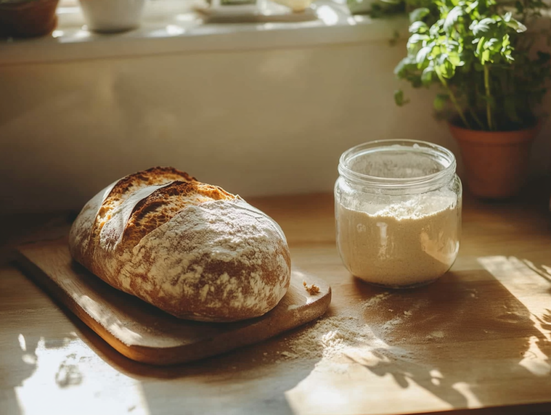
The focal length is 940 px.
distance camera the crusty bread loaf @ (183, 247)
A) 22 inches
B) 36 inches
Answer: B
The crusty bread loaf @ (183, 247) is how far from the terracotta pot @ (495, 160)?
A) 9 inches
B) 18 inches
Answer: B
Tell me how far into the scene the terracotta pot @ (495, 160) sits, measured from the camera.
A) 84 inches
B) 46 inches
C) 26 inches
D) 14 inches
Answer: B
